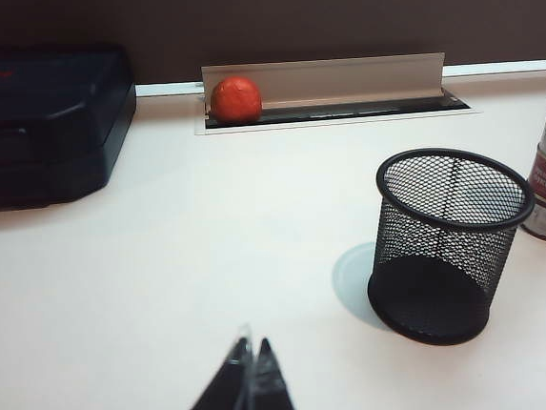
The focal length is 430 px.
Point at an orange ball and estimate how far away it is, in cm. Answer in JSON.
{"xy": [236, 98], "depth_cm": 57.0}
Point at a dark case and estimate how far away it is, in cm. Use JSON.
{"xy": [48, 120], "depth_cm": 38.1}
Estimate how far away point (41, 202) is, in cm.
41.8
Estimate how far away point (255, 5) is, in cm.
61.7
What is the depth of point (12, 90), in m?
0.43
